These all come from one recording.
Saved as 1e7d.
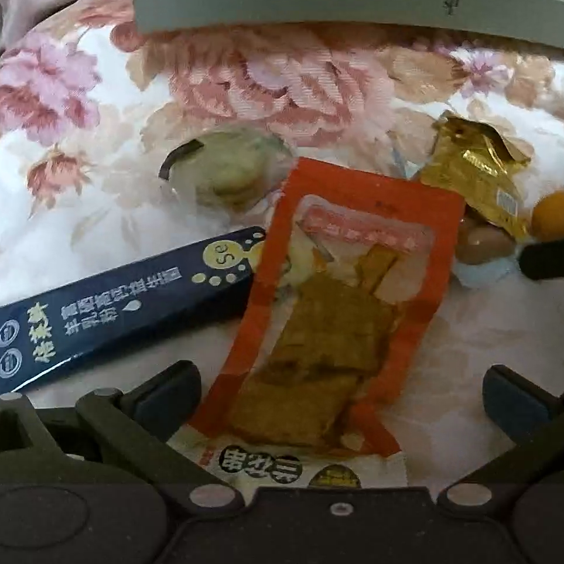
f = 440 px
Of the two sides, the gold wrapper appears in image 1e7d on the right.
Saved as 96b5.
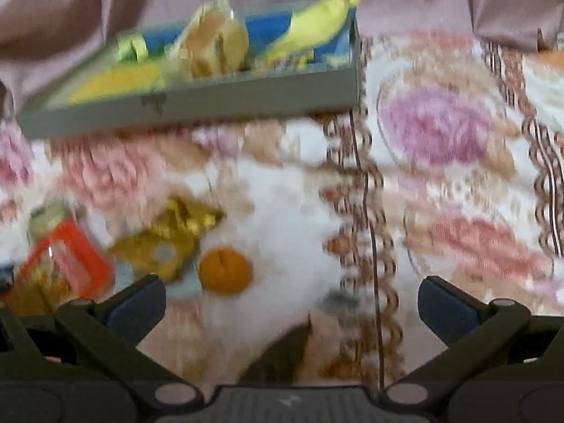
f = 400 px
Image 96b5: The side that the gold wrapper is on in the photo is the left.
